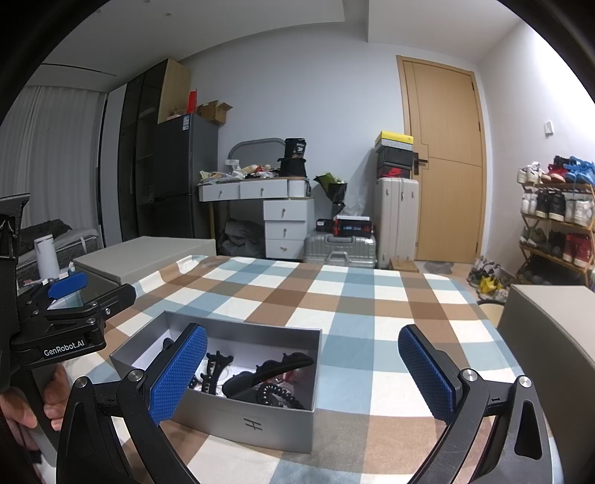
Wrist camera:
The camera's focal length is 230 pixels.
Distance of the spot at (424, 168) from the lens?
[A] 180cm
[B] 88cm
[A]

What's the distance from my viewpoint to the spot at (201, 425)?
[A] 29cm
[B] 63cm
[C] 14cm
[C]

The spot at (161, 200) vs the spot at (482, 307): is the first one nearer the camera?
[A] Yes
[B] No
[B]

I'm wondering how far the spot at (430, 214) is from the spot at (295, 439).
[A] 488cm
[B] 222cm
[B]

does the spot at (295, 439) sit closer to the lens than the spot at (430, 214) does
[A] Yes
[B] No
[A]

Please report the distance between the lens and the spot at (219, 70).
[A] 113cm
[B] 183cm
[B]

